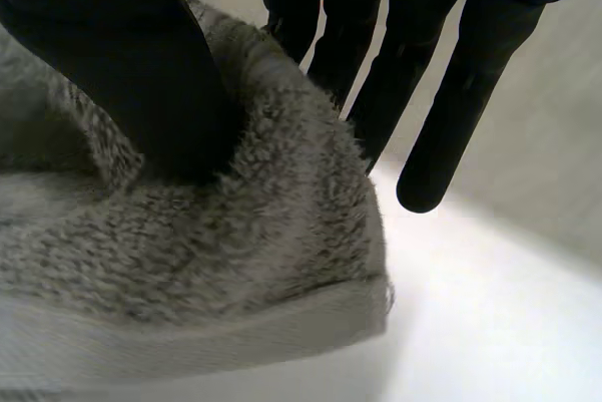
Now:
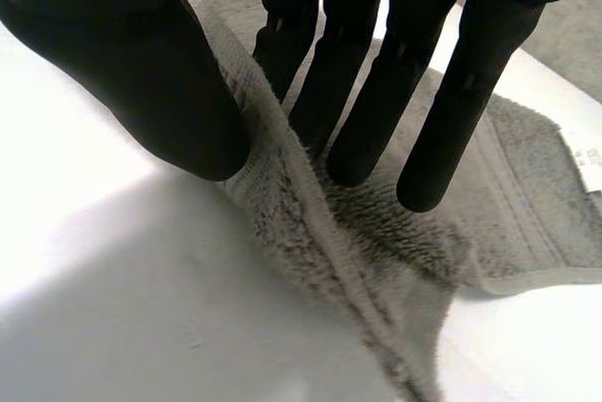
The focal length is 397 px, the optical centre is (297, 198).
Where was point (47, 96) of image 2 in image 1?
out of view
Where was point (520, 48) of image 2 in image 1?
[478, 192]
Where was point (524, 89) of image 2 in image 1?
[493, 247]
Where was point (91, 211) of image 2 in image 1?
out of view
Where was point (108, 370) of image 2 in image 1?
out of view
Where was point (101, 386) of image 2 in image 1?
out of view
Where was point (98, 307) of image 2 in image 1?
out of view
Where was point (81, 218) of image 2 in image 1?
out of view
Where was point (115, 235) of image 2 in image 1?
out of view
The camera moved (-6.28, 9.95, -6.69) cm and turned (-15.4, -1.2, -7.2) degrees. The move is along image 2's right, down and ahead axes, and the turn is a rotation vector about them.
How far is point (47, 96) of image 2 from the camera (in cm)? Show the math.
In image 1: out of view, so can't triangulate
Depth by eye ≈ 26.7 cm
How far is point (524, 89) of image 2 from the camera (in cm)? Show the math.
In image 1: (493, 247)
Lens distortion: small
Corrected for the turn = (493, 247) rotated by (15.4, 1.2, 7.2) degrees = (501, 165)
Shift in y = 165 - 89 = 76 px
Pixels from centre = 165 - 198 = -33 px
Depth = (focal length * move down - pixels from centre * move ahead) / shift = (397 * 9.95 - (-33) * (-6.69)) / 76 = (3950.15 - 220.77) / 76 = 3729.38 / 76 = 49.1 cm
